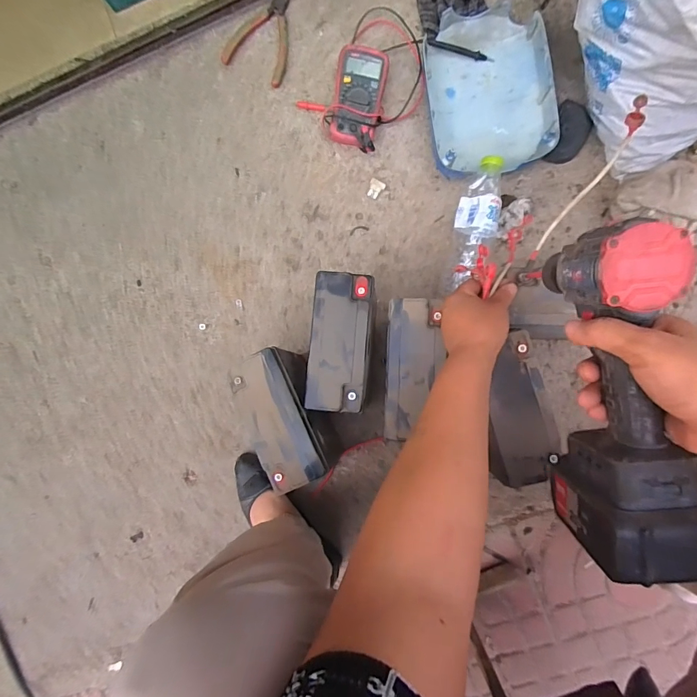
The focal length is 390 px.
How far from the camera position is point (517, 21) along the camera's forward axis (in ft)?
2.075

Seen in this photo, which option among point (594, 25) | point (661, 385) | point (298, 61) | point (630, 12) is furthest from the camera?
point (298, 61)

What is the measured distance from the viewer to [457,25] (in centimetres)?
61.2

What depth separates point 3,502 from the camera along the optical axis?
2.468 feet

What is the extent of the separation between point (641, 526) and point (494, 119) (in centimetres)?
61.6

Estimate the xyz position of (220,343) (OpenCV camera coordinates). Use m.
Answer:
(-0.222, -0.009, 0.684)

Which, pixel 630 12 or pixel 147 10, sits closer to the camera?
pixel 630 12

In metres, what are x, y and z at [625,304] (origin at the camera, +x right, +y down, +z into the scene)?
(0.184, -0.029, 0.262)

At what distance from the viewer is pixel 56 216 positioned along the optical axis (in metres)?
0.696

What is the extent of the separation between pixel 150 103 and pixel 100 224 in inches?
8.86

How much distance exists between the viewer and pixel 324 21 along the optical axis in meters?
0.657

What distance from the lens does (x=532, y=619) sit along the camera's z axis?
639 mm

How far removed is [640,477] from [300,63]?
73.9 centimetres

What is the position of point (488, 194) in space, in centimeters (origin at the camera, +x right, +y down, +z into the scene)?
(20.3, -22.3, 57.2)

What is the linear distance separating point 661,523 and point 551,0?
816 mm

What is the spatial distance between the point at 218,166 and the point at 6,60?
46.1 centimetres

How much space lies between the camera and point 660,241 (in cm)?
25.2

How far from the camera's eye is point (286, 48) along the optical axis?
0.654 metres

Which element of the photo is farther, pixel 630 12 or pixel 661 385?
pixel 630 12

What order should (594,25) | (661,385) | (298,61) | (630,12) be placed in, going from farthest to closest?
(298,61), (594,25), (630,12), (661,385)

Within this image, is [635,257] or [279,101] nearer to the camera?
[635,257]

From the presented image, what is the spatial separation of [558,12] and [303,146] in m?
0.478

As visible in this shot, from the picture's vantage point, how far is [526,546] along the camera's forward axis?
64.8 cm
